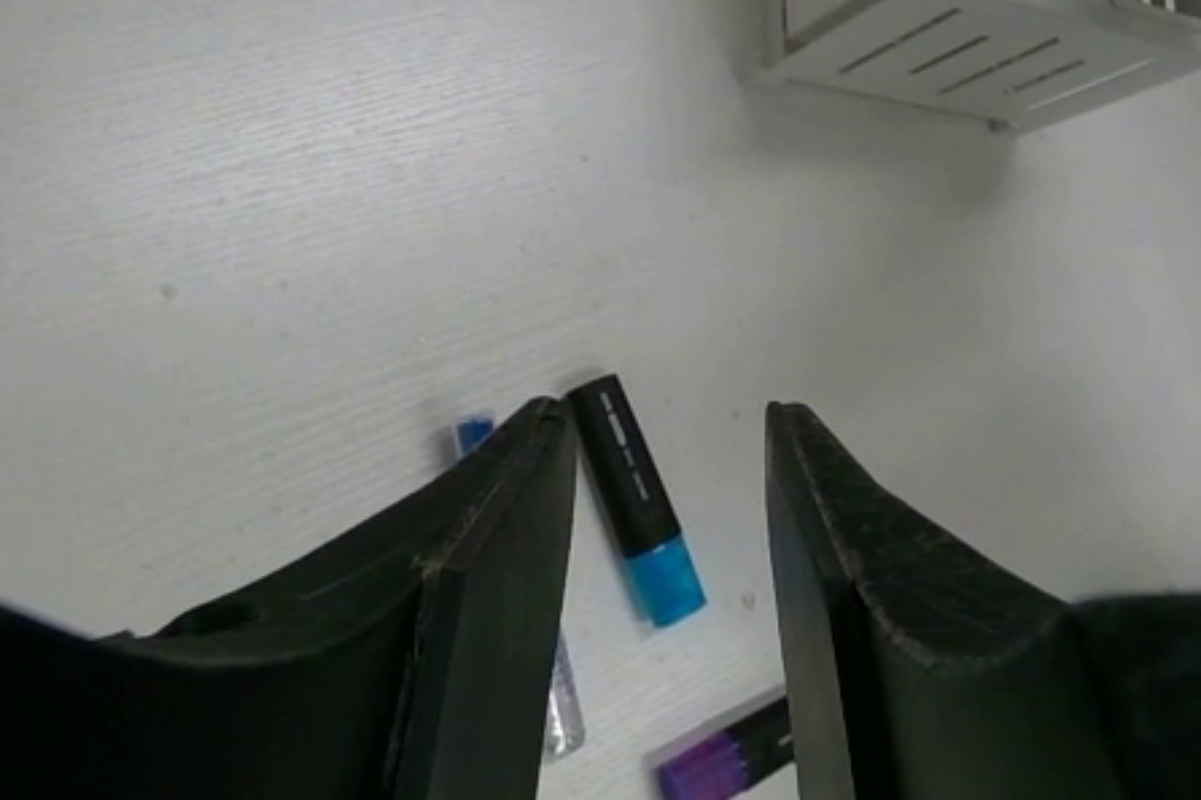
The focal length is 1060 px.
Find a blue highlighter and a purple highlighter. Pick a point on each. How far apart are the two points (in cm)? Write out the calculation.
Blue highlighter: pixel (631, 491), depth ≈ 42.8 cm
Purple highlighter: pixel (739, 755), depth ≈ 43.7 cm
Difference across the image ≈ 12.0 cm
Depth difference = 43.7 − 42.8 = 0.9 cm
Distance = √(difference across the image² + depth difference²) = √(12.0² + 0.9²) = 12.0 cm
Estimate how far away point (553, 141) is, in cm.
44.7
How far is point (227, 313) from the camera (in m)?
0.373
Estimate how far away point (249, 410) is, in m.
0.372
